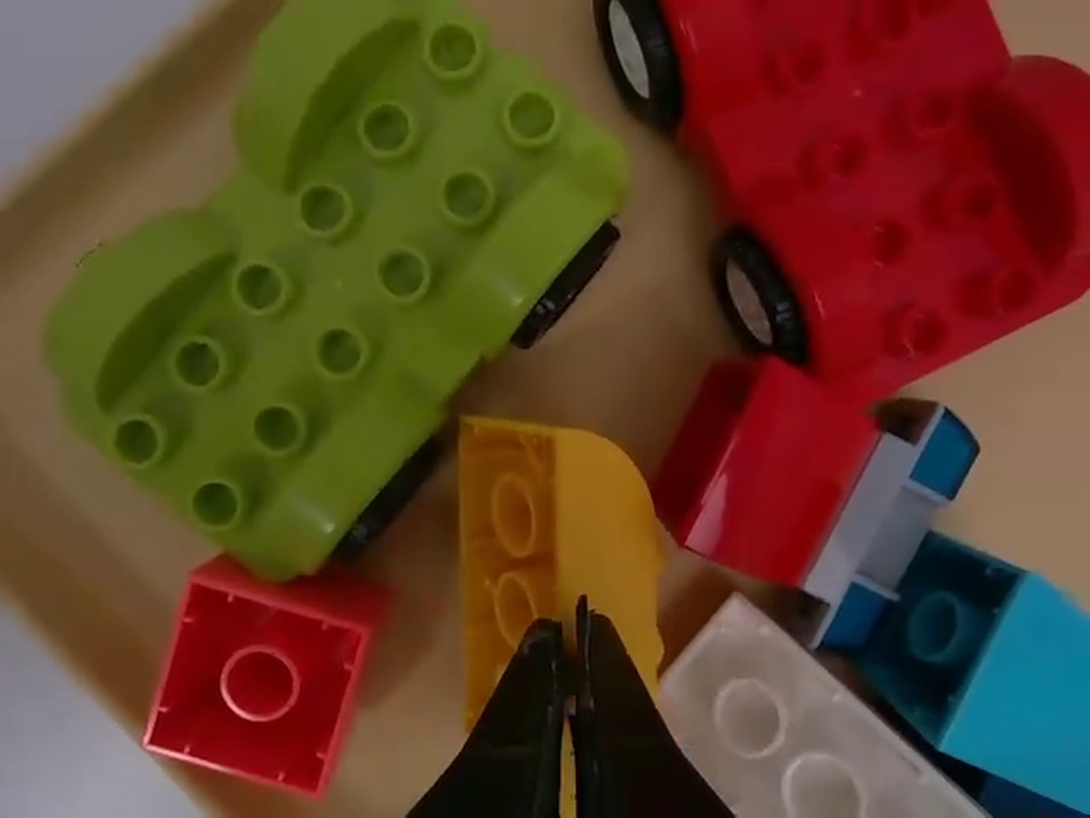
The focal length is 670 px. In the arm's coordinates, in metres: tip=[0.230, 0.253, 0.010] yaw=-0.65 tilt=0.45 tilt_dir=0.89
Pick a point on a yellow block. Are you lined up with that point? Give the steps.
Yellow block: at (600, 520)
Where the gripper would land: (560, 617)
Gap right in the picture ≈ 0.005 m
Gap up in the picture ≈ 0.019 m
Picture right, in the arm's axes = (cos(yaw), sin(yaw)) = (cos(-0.65), sin(-0.65)) = (0.796, -0.605)
Picture up, in the arm's axes = (-sin(yaw), cos(yaw)) = (0.605, 0.796)
Move = gap right × picture right + gap up × picture up = 0.005 × (0.796, -0.605) + 0.019 × (0.605, 0.796) = (0.015, 0.012) m
Goal = tip + move = (0.230, 0.253) + (0.015, 0.012) = (0.245, 0.265) m
Distance to move = √(0.015² + 0.012²) = 0.019 m
Lined up (within 0.02 m)? 0.019 < 0.02, so yes
